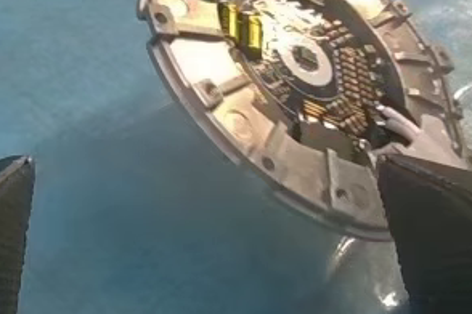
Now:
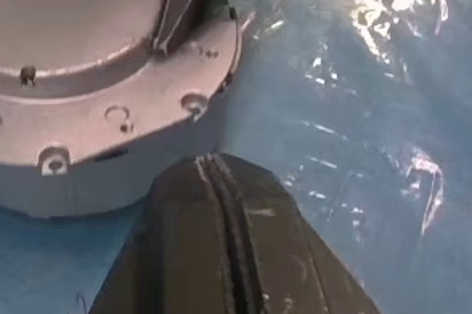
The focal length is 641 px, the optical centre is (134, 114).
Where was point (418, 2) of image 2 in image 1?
out of view
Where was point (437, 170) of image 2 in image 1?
out of view
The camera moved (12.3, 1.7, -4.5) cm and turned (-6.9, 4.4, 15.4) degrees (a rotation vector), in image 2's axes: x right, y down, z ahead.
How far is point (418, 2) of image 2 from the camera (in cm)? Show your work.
In image 1: out of view, so can't triangulate
Depth ≈ 25.3 cm
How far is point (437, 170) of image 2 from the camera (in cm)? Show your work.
In image 1: out of view, so can't triangulate
Depth ≈ 19.2 cm
